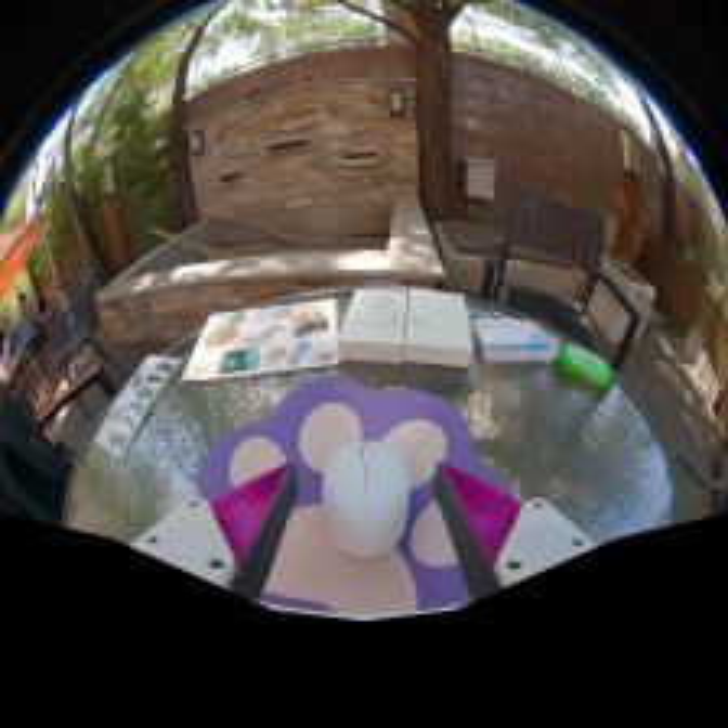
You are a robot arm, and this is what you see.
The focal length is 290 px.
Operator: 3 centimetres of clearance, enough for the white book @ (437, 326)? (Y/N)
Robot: N.
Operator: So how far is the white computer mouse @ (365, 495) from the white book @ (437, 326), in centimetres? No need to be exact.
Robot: 22
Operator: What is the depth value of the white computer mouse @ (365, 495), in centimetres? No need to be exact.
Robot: 17
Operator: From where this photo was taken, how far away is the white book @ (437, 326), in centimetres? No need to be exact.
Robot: 33
